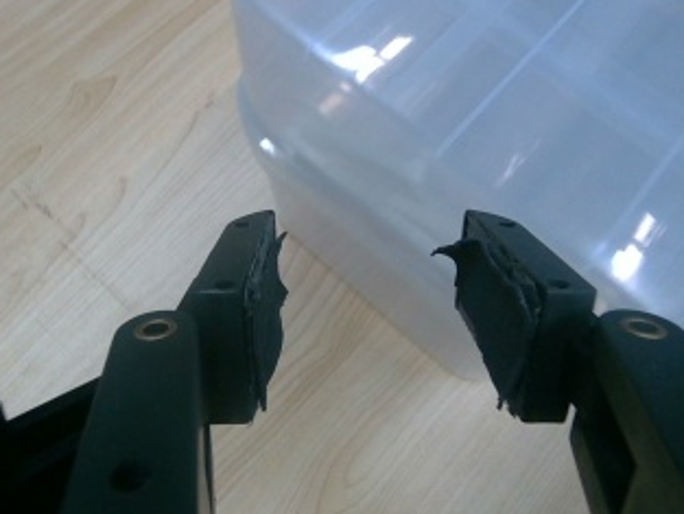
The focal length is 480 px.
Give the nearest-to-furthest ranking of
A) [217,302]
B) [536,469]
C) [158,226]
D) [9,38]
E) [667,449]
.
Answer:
[667,449] → [217,302] → [536,469] → [158,226] → [9,38]

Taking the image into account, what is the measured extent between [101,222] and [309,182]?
16.7cm

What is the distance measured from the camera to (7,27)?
326 mm

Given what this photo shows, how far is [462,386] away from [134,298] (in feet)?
0.65

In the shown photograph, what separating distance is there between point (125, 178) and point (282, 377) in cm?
16.1

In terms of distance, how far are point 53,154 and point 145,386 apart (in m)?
0.30

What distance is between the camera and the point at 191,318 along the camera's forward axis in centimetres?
7.6

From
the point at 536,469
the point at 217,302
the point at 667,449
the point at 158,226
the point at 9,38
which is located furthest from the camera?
the point at 9,38

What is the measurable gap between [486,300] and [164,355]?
0.06 m

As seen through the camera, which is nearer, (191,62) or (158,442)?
(158,442)

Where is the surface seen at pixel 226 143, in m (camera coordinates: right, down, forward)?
(-0.076, -0.074, 0.309)

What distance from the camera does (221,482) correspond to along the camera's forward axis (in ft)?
0.83

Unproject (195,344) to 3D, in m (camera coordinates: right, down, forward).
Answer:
(-0.022, 0.013, 0.071)

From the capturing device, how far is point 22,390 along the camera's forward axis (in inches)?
10.31

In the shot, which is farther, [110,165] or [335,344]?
[110,165]

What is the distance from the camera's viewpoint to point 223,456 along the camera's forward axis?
10.13 inches

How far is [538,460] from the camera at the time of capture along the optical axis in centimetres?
26.5

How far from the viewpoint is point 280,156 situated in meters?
0.20

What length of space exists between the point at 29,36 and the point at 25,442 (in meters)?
0.36

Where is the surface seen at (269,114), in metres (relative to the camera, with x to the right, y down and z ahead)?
(-0.030, -0.058, 0.194)

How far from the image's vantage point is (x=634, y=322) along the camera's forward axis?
0.248 ft

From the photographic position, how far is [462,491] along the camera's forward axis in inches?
10.18

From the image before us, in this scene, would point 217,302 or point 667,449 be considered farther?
point 217,302
